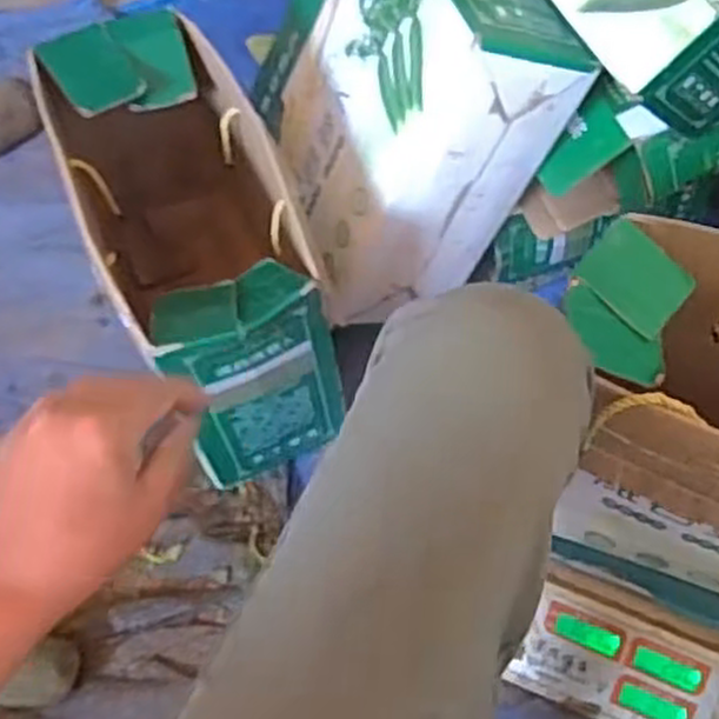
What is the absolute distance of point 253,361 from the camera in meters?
0.73

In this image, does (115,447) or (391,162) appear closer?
(115,447)

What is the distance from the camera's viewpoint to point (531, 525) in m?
0.41

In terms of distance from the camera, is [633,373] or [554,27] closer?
[633,373]

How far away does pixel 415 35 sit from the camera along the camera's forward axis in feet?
2.42

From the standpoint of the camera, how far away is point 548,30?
2.338 ft

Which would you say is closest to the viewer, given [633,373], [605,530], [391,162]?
[633,373]

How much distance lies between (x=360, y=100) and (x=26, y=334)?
1.492 feet

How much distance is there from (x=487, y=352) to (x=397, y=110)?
424 mm

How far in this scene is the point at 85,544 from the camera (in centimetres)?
41.5

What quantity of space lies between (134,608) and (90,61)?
0.49 m

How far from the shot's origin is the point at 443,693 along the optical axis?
0.41 metres

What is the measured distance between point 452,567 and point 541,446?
0.219 feet

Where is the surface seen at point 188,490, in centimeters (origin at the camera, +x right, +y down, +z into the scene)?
(-14.9, 11.8, 89.0)

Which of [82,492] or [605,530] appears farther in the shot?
[605,530]

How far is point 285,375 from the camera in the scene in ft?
2.56

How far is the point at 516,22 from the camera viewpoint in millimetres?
698

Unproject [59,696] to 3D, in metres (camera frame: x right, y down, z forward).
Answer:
(-0.230, 0.266, 0.802)

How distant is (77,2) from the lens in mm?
1198

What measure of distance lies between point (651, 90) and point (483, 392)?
1.255ft

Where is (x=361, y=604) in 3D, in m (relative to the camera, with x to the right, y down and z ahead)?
(0.004, 0.100, 0.385)

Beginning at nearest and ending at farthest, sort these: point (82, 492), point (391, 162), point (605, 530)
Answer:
point (82, 492)
point (605, 530)
point (391, 162)

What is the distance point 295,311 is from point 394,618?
353 mm
